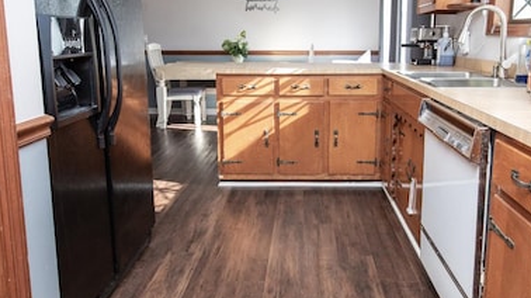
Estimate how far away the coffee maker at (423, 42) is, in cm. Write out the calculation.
Edges: (400, 45), (437, 45)
Actual size ≈ 28.9 cm
Size in pixels = 437 − 400 = 37 px
Focal length ≈ 400 px
Distance = focal length × actual size / size in pixels = 400 × 28.9 / 37 = 312.4 cm
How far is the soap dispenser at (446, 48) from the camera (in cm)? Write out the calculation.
Edges: (445, 25), (445, 66)
Actual size ≈ 31.3 cm
Size in pixels = 66 − 25 = 41 px
Distance = focal length × actual size / size in pixels = 400 × 31.3 / 41 = 305.4 cm
